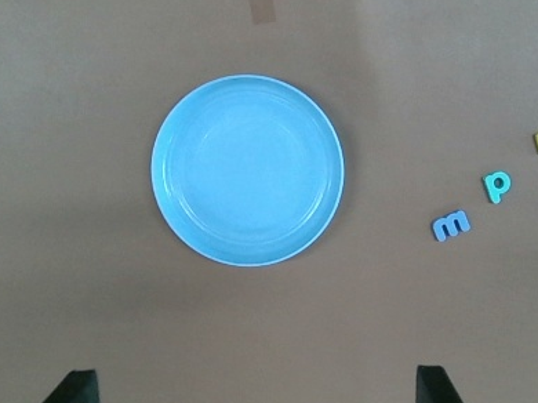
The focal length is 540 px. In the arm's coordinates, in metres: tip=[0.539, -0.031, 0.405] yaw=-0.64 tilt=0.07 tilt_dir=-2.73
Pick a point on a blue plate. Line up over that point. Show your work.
Blue plate: pixel (247, 170)
Going straight down, the gripper lands at: (297, 178)
Error right in the image ≈ -0.053 m
Error up in the image ≈ 0.009 m
Image right, in the arm's axes = (cos(yaw), sin(yaw)) = (cos(-0.64), sin(-0.64)) = (0.802, -0.597)
Image up, in the arm's axes = (-sin(yaw), cos(yaw)) = (0.597, 0.802)
Move = error right · image right + error up · image up = -0.053 · (0.802, -0.597) + 0.009 · (0.597, 0.802) = (-0.037, 0.039) m
Goal = tip + move = (0.539, -0.031) + (-0.037, 0.039) = (0.502, 0.008) m
Length of the move = √((-0.037)² + 0.039²) = 0.054 m
Lined up before the move (within 0.02 m)? 0.054 ≥ 0.02, so no
